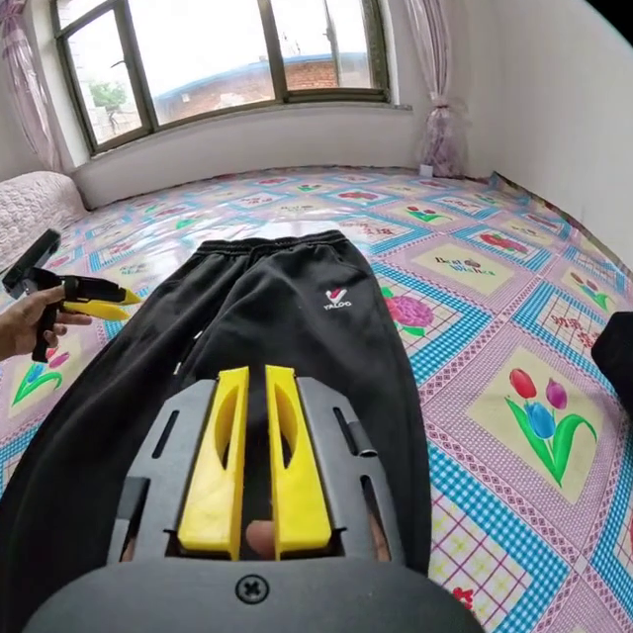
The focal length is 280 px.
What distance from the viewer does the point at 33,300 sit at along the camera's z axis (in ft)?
0.764

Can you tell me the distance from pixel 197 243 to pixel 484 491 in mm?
739

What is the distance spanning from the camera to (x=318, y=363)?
1.037 feet

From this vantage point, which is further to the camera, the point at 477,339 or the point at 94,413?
the point at 477,339

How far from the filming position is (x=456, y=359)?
333 millimetres

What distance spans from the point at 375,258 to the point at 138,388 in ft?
1.528

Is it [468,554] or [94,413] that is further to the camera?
[94,413]

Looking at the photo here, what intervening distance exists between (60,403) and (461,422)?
497 millimetres

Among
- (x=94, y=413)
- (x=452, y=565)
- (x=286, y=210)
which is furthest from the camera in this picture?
(x=286, y=210)

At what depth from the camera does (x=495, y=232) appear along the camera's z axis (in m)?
0.728

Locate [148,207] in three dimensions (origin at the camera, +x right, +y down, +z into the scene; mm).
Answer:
(-778, -575, 1179)

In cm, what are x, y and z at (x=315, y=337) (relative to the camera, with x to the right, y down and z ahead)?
(-0.2, 2.6, 34.8)

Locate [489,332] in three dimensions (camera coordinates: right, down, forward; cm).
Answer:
(25.0, 1.2, 37.3)

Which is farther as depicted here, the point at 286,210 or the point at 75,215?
the point at 75,215

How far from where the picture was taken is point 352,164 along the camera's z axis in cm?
152.3

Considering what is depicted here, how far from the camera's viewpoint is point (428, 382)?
1.005 ft

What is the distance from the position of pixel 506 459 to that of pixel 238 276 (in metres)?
0.460

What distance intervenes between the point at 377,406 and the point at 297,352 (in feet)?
0.367

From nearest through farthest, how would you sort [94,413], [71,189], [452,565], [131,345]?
[452,565], [94,413], [131,345], [71,189]

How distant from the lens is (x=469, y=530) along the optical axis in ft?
0.577

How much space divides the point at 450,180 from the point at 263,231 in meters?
1.206

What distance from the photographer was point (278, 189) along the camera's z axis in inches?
43.18

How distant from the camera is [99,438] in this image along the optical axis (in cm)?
22.0
